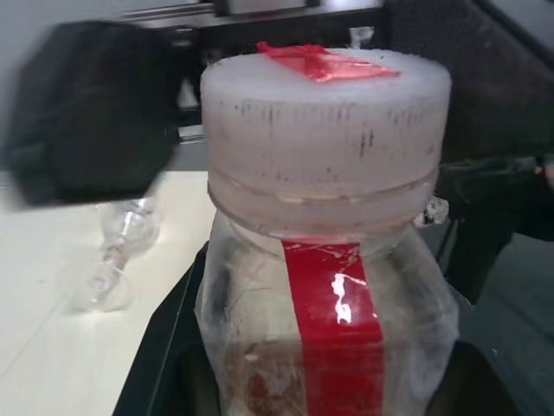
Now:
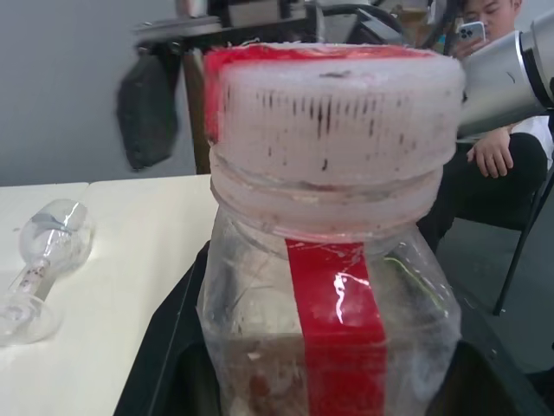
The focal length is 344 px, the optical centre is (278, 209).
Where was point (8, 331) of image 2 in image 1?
[93, 299]
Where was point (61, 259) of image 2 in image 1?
[136, 239]
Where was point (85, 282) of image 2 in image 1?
[155, 262]
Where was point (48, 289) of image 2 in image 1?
[124, 266]
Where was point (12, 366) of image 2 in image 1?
[95, 328]
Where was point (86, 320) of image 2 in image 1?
[157, 296]
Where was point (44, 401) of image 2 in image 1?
[121, 363]
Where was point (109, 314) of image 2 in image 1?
hidden
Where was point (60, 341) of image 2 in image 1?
[134, 312]
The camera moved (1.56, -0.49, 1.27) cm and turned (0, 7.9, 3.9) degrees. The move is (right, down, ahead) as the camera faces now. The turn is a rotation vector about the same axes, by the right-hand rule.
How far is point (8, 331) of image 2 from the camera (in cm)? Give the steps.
In image 1: (93, 299)
Lens distortion: too large to triangulate
Depth ≈ 32.1 cm
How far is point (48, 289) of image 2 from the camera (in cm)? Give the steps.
In image 1: (124, 266)
Lens distortion: too large to triangulate
Depth ≈ 36.5 cm
